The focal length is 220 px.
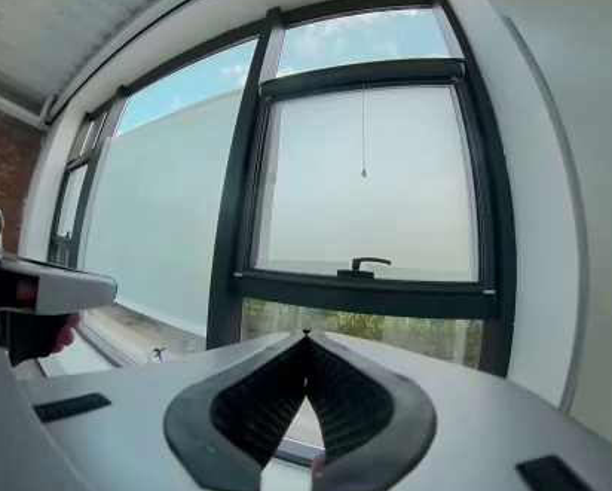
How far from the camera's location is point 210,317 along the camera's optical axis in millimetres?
761

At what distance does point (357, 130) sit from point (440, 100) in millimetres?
368

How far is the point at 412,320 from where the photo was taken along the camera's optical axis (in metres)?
0.681

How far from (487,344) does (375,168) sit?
689 mm

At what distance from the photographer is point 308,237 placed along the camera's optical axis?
2.634 ft

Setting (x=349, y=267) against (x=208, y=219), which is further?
(x=208, y=219)

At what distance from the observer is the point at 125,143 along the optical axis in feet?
4.368

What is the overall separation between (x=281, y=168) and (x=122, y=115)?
74.61 inches

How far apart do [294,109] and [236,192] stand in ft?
1.559

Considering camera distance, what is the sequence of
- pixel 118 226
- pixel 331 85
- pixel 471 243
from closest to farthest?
1. pixel 471 243
2. pixel 331 85
3. pixel 118 226

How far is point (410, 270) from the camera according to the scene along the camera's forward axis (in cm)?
68.4

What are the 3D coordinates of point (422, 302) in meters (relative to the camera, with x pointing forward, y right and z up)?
(0.608, 0.337, -0.171)

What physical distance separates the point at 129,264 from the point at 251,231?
0.885 m

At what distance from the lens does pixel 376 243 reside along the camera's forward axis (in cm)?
72.8

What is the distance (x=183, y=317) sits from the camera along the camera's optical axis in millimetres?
931

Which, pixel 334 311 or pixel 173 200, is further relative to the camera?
pixel 173 200

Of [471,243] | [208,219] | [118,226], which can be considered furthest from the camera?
[118,226]

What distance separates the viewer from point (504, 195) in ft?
1.692

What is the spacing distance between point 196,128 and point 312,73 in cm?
68.9

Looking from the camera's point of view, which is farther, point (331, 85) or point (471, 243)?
point (331, 85)

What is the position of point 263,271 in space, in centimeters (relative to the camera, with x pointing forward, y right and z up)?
(76.1, -14.4, -9.0)

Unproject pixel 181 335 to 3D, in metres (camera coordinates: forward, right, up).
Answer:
(0.947, -0.574, -0.428)

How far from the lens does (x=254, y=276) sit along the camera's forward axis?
76.1 centimetres
